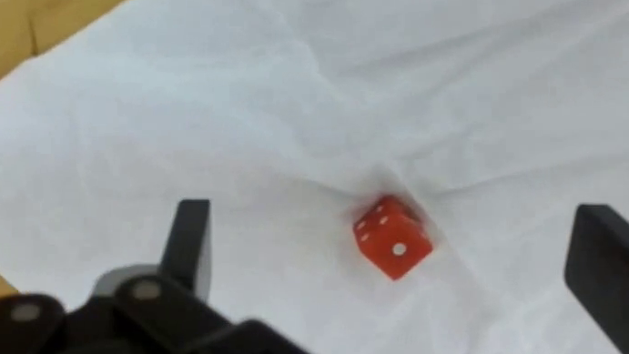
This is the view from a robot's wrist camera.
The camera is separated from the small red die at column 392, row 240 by 18.7 cm.
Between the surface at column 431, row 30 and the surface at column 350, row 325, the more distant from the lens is the surface at column 350, row 325.
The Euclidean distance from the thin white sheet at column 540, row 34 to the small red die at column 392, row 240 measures 6.7 cm.
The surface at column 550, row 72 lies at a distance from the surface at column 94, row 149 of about 12.5 cm.
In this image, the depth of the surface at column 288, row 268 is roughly 19.9 cm.
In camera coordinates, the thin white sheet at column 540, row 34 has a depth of 17.9 cm.
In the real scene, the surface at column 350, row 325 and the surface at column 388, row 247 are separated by 3.5 cm, point to point.
